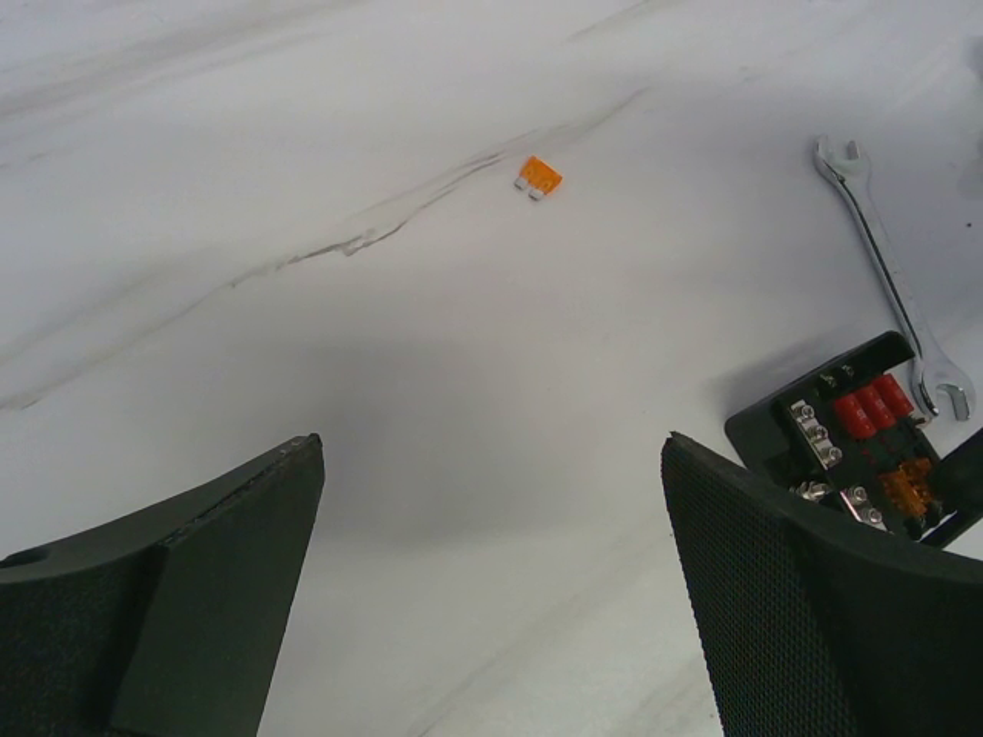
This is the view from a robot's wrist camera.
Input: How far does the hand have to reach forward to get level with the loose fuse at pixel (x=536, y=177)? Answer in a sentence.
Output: The forward distance from the fingertips along the tool axis to the loose fuse at pixel (x=536, y=177) is 17.8 cm.
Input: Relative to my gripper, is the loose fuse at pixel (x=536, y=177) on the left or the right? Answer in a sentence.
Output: The loose fuse at pixel (x=536, y=177) lies to the gripper's right.
